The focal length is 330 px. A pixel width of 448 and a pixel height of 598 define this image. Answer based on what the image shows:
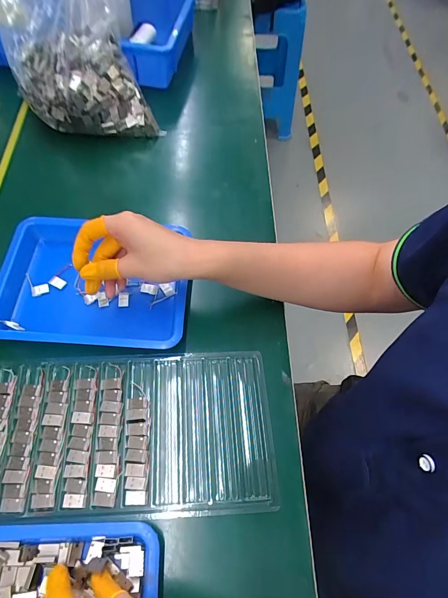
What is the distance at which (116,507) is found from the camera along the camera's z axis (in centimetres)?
27.1

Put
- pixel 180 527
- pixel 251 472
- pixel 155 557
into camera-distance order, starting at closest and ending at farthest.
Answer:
pixel 155 557
pixel 180 527
pixel 251 472

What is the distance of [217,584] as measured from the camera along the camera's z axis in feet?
0.824

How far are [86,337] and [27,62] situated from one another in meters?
0.426

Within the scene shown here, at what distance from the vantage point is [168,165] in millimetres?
581

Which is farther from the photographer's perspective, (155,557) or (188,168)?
(188,168)

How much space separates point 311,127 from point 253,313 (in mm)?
1875

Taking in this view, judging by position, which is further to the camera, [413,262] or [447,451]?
[413,262]

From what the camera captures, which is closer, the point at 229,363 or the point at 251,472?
the point at 251,472

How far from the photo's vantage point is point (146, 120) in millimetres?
571

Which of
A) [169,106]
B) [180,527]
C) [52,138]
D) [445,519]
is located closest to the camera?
[445,519]

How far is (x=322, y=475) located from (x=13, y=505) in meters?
0.308

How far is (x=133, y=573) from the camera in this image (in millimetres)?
235

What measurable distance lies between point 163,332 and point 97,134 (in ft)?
1.186

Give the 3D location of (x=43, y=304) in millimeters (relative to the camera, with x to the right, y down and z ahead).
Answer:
(-215, 12, 394)

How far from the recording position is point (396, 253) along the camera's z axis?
1.129 ft

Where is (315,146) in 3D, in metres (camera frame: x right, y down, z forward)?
(0.456, -0.727, 1.892)

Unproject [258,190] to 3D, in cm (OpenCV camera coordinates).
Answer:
(4.7, -14.5, 51.9)

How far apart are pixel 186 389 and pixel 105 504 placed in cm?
13.5

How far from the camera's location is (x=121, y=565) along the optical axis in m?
0.245

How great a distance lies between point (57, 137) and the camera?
567 mm

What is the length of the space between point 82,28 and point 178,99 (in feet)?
0.597

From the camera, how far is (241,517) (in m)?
0.279
